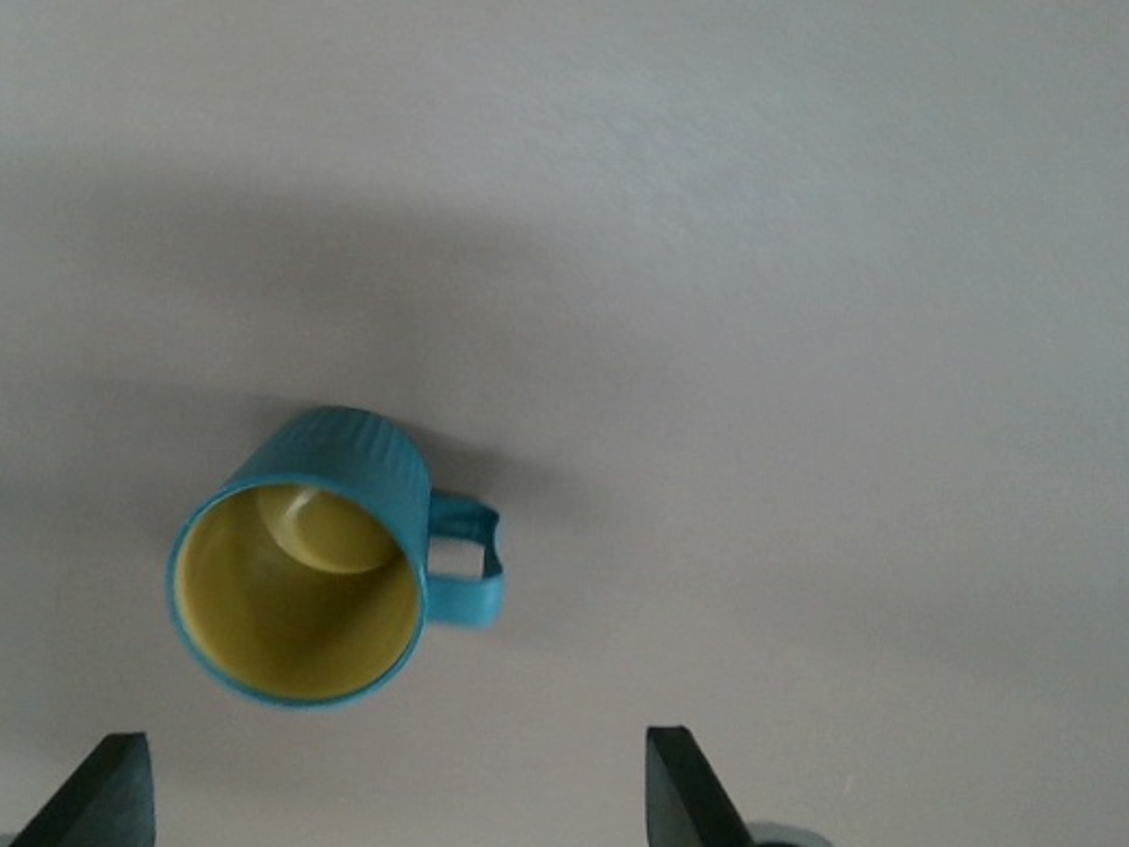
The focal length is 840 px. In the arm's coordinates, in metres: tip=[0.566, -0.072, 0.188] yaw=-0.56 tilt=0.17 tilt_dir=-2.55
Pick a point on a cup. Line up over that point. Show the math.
Cup: at (309, 565)
Going straight down, the gripper lands at: (454, 459)
Offset right in the picture: about -0.062 m
Offset up in the picture: about -0.045 m
Picture right, in the arm's axes = (cos(yaw), sin(yaw)) = (cos(-0.56), sin(-0.56)) = (0.847, -0.531)
Picture up, in the arm's axes = (-sin(yaw), cos(yaw)) = (0.531, 0.847)
Move = offset right * picture right + offset up * picture up = -0.062 * (0.847, -0.531) + (-0.045) * (0.531, 0.847) = (-0.076, -0.005) m
Target = tip + move = (0.566, -0.072) + (-0.076, -0.005) = (0.490, -0.077) m
Distance to move = sqrt((-0.076)^2 + (-0.005)^2) = 0.076 m
Lined up to begin with (within 0.02 m)? 0.076 >= 0.02, so no
